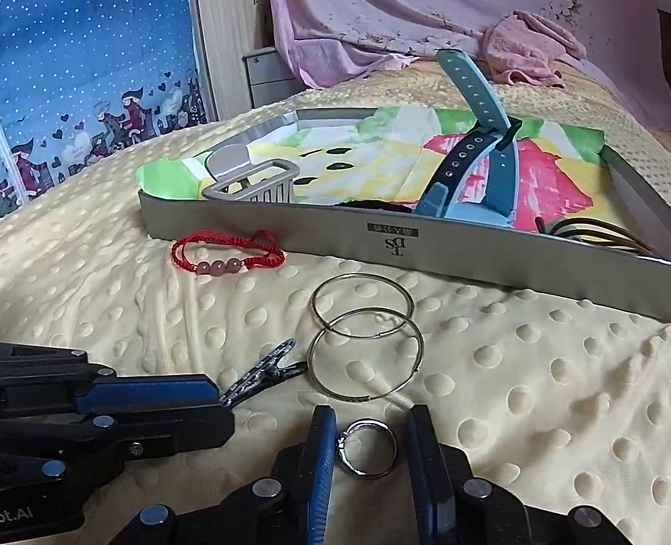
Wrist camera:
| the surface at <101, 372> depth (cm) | 12.6 |
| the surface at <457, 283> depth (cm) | 17.0 |
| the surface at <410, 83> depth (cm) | 81.1 |
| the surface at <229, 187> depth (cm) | 23.3 |
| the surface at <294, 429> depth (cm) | 11.7 |
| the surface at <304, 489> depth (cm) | 7.3 |
